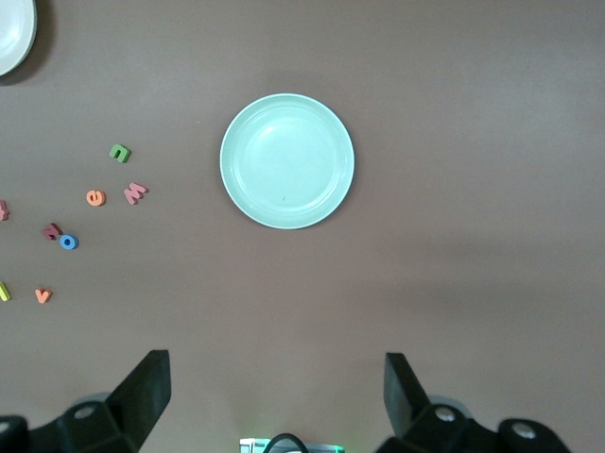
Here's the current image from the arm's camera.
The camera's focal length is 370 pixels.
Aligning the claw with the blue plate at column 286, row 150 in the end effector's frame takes 0.5 in to the left and 5.2 in up.
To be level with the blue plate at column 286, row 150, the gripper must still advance 16.2 in.
